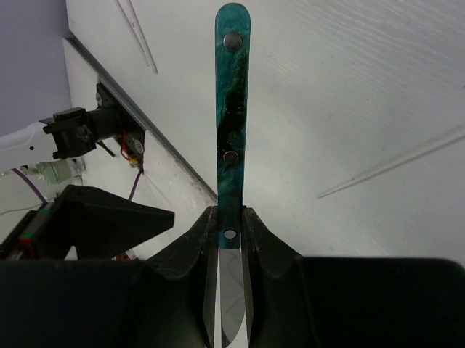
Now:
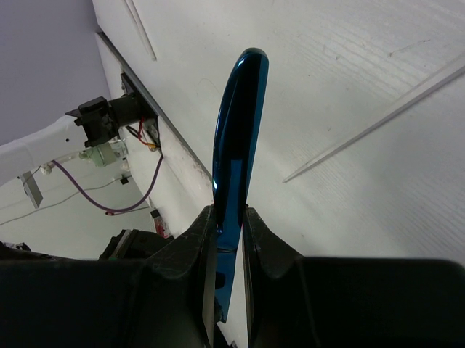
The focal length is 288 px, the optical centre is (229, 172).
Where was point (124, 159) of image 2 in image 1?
[78, 176]
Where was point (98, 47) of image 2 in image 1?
[64, 54]
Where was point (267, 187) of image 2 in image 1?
[293, 203]
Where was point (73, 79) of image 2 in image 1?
[30, 86]
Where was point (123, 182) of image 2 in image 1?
hidden
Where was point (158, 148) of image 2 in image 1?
[139, 165]
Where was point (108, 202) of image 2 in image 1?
hidden
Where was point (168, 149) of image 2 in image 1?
[155, 165]
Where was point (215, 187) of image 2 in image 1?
moved
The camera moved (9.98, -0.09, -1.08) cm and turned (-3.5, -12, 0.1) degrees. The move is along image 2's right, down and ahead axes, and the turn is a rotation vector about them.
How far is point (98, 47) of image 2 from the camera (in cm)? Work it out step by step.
Same point in image 1: (64, 54)
Lens distortion: small
With the camera's turn undone = (64, 54) rotated by (3.5, 12, -0.1) degrees = (133, 45)
Parallax in x = 133 - 98 = 35 px
Pixels from centre = 133 - 229 = -96 px
Depth = (focal length * move right - pixels from centre * move ahead) / parallax = (288 * 9.98 - (-96) * (-1.08)) / 35 = (2874.24 - 103.68) / 35 = 2770.56 / 35 = 79.2 cm
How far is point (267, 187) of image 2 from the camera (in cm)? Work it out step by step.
Same point in image 1: (293, 203)
Lens distortion: small
With the camera's turn undone = (293, 203) rotated by (3.5, 12, -0.1) degrees = (360, 187)
Parallax in x = 360 - 267 = 93 px
Pixels from centre = 360 - 229 = 131 px
Depth = (focal length * move right - pixels from centre * move ahead) / parallax = (288 * 9.98 - 131 * (-1.08)) / 93 = (2874.24 - (-141.48)) / 93 = 3015.72 / 93 = 32.4 cm
